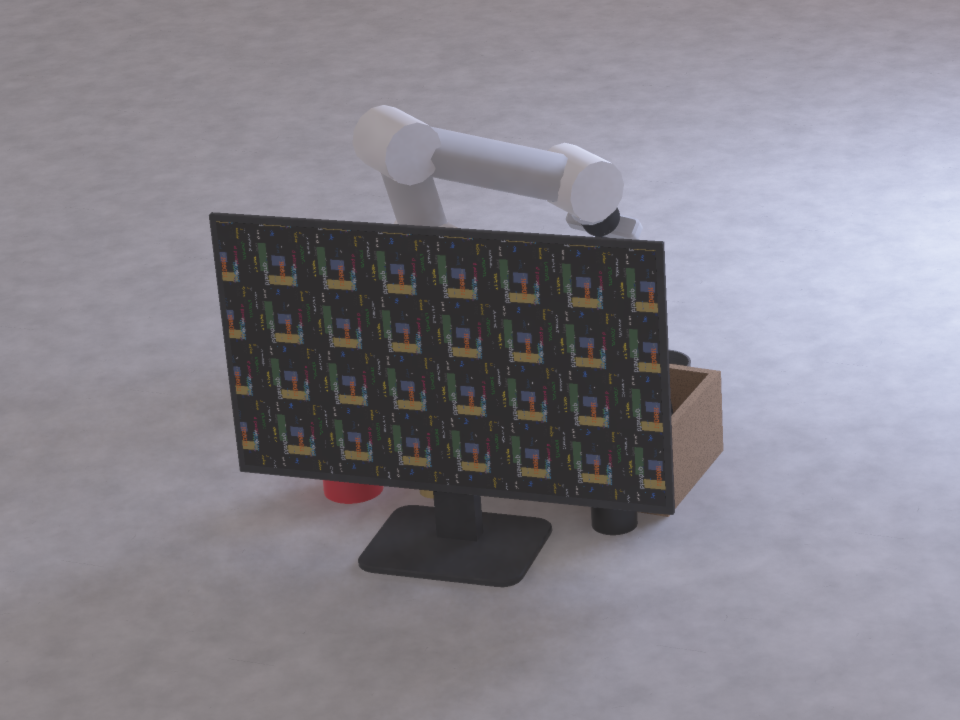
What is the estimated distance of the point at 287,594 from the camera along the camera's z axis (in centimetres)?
315.9

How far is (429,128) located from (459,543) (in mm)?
640

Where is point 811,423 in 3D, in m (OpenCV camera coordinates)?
(0.459, 0.088, 3.491)

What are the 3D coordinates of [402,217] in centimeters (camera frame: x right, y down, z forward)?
(-11.1, -20.4, 360.5)

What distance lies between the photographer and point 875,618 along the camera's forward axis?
9.880 ft

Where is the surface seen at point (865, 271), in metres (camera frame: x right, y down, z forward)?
(0.605, -0.139, 3.957)

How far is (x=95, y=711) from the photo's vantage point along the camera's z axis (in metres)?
2.94

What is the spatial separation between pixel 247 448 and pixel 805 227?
124.9cm

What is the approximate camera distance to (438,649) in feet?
9.89

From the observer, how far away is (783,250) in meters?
4.06

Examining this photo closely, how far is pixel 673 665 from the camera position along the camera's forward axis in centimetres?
294.7

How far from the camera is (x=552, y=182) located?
359.3cm

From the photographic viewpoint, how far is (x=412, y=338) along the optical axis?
312.0 centimetres

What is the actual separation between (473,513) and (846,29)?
218.0 cm

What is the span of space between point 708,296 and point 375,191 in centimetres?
76.9

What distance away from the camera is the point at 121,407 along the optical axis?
369.0 centimetres

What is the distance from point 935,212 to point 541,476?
127.9cm

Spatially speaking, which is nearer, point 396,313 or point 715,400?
point 396,313

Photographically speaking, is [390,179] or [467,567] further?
[390,179]

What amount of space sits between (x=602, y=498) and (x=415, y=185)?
25.92 inches
